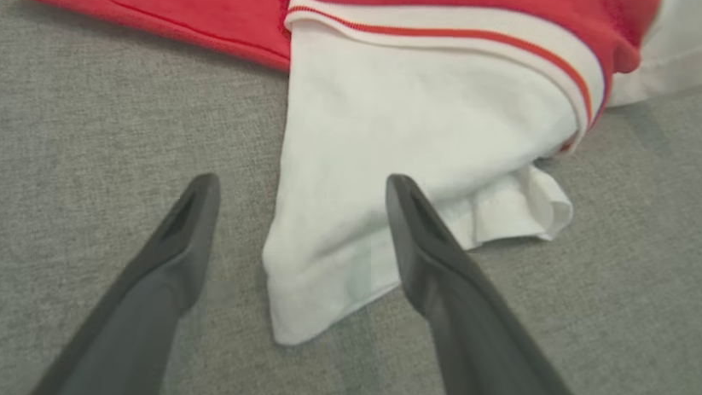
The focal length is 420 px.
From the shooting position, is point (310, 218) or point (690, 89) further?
point (690, 89)

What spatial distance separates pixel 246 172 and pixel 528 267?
0.104m

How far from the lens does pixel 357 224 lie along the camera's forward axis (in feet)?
0.402

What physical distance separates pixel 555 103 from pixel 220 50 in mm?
121

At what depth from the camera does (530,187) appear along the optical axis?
6.08 inches

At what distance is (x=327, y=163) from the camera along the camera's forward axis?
0.430 feet

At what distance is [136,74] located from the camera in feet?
0.454

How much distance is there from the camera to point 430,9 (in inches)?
6.10

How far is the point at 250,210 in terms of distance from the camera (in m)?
0.130

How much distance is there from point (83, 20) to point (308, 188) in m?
0.113

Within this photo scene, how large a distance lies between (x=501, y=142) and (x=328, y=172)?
56 mm

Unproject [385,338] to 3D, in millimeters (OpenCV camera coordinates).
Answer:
(10, 42, 130)

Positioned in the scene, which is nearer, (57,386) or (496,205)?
(57,386)

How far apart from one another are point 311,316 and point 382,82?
0.082 m

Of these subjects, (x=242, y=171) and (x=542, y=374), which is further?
(x=242, y=171)

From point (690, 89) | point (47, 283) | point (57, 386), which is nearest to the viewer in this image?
point (57, 386)

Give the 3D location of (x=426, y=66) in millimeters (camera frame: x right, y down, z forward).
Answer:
(27, -46, 149)

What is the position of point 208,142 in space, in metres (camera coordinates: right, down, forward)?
(-0.048, -0.018, 0.135)

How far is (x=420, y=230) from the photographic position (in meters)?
0.089

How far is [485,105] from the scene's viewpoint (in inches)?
5.66

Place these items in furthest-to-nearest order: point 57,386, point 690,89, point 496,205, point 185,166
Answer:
1. point 690,89
2. point 496,205
3. point 185,166
4. point 57,386

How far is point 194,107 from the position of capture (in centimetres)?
14.0

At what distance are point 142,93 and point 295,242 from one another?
0.078 metres
